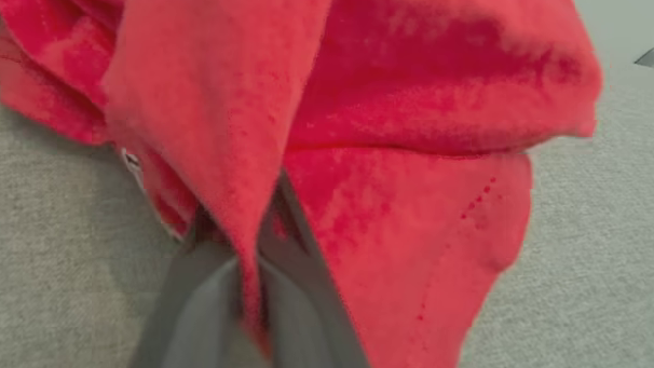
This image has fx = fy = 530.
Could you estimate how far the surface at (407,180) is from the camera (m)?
Roughly 0.114 metres from the viewpoint.
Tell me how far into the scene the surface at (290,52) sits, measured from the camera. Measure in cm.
Roughly 8.5 centimetres from the viewpoint.
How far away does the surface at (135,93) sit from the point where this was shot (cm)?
Looks like 8.9 centimetres.
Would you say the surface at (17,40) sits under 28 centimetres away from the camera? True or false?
true
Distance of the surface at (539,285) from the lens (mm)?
About 192 millimetres.
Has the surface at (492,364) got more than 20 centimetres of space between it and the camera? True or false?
false
